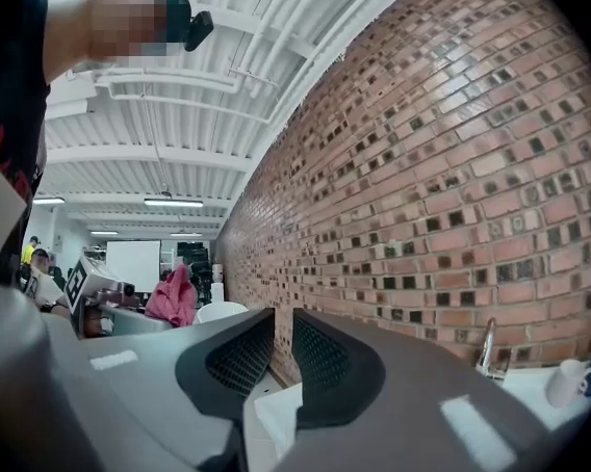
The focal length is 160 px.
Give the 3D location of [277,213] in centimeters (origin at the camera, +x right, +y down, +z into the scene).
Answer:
(-16.1, -20.0, 138.0)

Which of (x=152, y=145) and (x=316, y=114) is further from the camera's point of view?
(x=152, y=145)

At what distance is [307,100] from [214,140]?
4.901 ft

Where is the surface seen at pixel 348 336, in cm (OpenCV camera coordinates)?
(2.6, 4.9, 6.9)

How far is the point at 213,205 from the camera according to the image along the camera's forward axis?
3513 mm

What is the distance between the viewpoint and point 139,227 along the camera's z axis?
11.924 feet

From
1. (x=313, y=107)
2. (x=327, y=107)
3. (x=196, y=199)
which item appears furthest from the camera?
(x=196, y=199)

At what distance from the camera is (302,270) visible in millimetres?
1048

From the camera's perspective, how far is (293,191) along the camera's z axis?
1157mm

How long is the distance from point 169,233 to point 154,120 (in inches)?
161.90

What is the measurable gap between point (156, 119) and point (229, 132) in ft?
3.084

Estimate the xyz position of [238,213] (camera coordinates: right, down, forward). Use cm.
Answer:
(-98.6, -39.0, 261.3)

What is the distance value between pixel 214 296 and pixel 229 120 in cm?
333.4

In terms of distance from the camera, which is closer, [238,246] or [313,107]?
[313,107]

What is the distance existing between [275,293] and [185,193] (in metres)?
3.187

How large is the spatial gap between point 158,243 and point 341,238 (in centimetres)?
275.4

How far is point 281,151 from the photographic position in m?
1.335

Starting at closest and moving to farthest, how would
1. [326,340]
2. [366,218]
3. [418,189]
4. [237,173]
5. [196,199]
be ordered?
1. [326,340]
2. [418,189]
3. [366,218]
4. [237,173]
5. [196,199]

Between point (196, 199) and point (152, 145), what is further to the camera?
point (196, 199)

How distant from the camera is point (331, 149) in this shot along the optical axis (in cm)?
82.3

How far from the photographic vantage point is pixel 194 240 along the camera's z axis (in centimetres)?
477.2

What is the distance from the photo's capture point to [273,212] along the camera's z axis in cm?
144.9

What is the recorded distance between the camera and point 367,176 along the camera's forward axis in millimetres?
647
